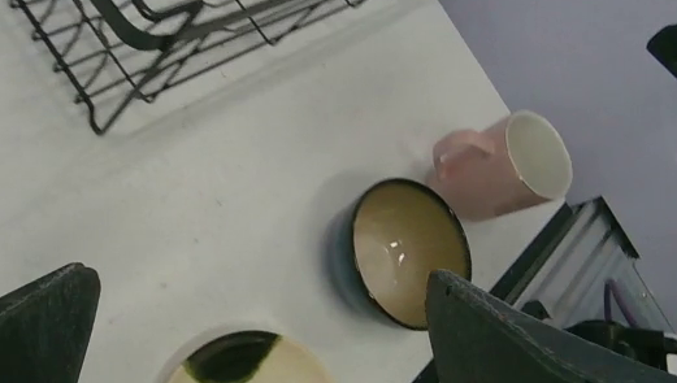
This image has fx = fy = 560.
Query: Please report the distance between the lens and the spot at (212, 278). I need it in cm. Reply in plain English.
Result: It's 41.7 centimeters away.
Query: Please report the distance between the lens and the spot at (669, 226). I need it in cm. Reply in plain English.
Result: It's 70.9 centimeters away.
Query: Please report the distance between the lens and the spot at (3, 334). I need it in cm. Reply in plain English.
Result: It's 9.3 centimeters away.
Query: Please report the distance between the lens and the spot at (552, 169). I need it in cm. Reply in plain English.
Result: It's 52.3 centimeters away.
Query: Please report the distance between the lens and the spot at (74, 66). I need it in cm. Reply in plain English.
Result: It's 40.4 centimeters away.
